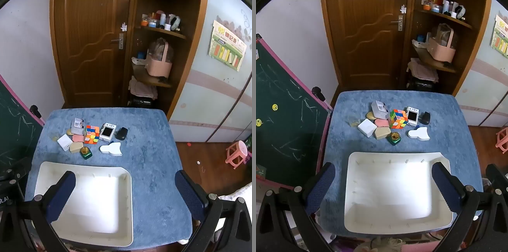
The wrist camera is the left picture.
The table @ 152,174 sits 42.3 cm from the camera.
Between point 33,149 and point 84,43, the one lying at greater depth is point 84,43.
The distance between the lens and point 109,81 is 142.5 cm.
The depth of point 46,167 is 33.8 cm.
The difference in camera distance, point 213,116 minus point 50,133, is 52.2 cm.
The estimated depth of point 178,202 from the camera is 34.8 cm.
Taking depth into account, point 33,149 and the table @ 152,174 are 67.1 cm apart.
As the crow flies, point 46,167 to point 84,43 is 126.2 cm.
